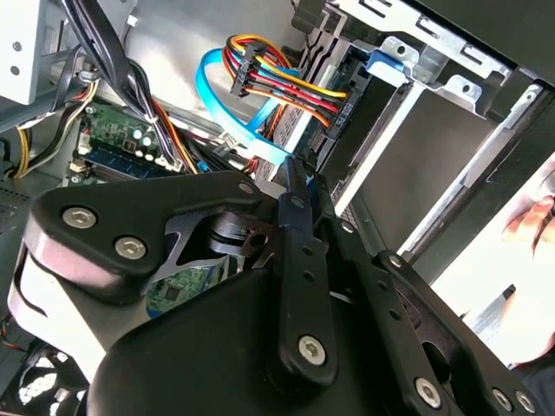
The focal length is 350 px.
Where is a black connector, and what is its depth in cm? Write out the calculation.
Position in the image: (255, 49)
Edges: (238, 95), (258, 43)
Size in the image = √((258 - 238)² + (95 - 43)²) = 56 px
Real size ≈ 2.4 cm
Distance from the camera = focal length · real size / size in the image = 350 · 2.4 / 56 = 15.0 cm
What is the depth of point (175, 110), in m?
0.309
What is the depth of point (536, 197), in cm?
36.7
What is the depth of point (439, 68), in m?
0.152
